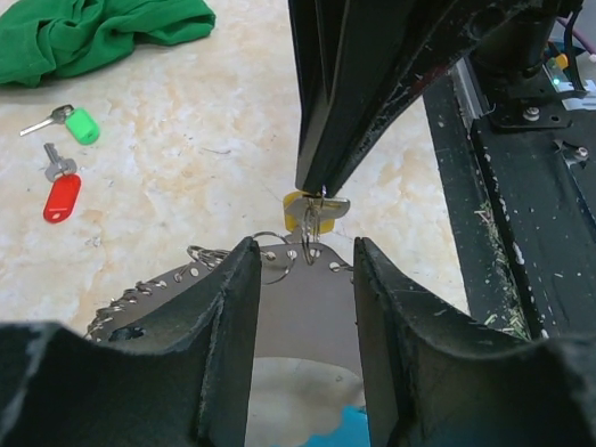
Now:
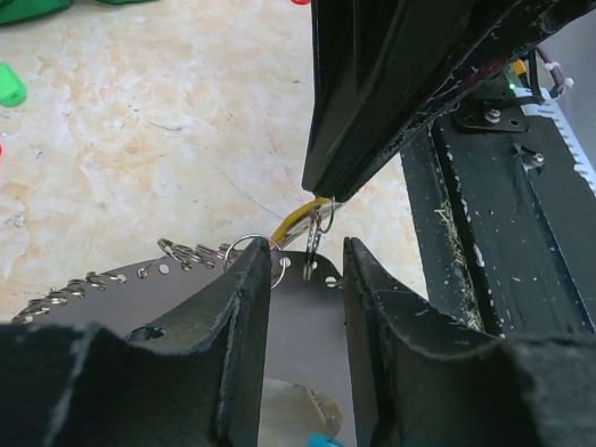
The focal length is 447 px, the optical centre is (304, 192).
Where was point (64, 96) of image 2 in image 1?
[130, 131]
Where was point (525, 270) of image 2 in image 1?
[569, 266]
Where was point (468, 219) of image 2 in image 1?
[507, 218]
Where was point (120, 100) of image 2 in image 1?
[176, 131]
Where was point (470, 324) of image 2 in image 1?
[512, 322]
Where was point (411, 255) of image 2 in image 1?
[449, 256]
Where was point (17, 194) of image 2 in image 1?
[95, 218]
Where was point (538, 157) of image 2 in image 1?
[581, 152]
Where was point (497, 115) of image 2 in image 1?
[536, 113]
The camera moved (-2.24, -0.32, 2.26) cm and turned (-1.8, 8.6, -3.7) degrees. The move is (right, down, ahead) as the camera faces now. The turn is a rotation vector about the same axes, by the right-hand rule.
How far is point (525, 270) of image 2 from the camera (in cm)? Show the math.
In image 1: (569, 266)
Lens distortion: small
Corrected for the turn = (569, 266) rotated by (1.8, -8.6, 3.7) degrees = (480, 260)
Disparity in x = 480 - 525 = -45 px
Pixels from centre = 480 - 304 = 176 px
Depth = (focal length * move right - pixels from centre * move ahead) / disparity = (447 * (-2.24) - 176 * 2.26) / (-45) = (-1001.28 - 397.76) / (-45) = -1399.04 / (-45) = 31.1 cm
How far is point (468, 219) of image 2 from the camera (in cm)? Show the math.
In image 1: (507, 218)
Lens distortion: small
Corrected for the turn = (507, 218) rotated by (1.8, -8.6, 3.7) degrees = (429, 213)
Disparity in x = 429 - 468 = -39 px
Pixels from centre = 429 - 304 = 125 px
Depth = (focal length * move right - pixels from centre * move ahead) / disparity = (447 * (-2.24) - 125 * 2.26) / (-39) = (-1001.28 - 282.5) / (-39) = -1283.78 / (-39) = 32.9 cm
